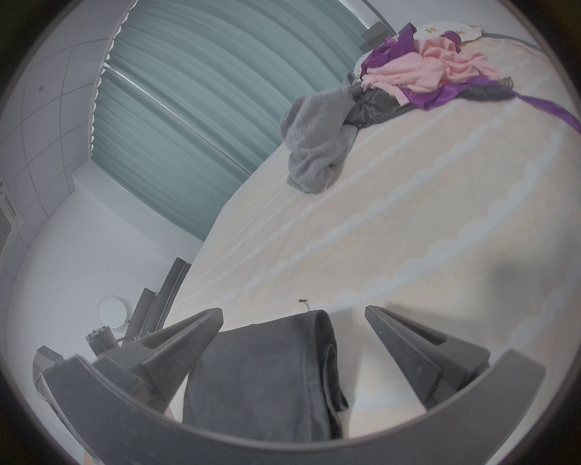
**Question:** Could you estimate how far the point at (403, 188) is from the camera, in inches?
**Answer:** 5.3 inches

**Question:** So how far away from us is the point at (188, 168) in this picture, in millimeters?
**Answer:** 1524 millimeters

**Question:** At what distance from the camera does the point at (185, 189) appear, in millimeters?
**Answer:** 1721 millimeters

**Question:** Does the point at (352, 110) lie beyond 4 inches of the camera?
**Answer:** yes

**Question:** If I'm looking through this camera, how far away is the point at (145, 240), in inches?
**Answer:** 72.8 inches

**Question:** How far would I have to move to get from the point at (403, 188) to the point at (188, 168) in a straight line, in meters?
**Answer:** 2.004 meters

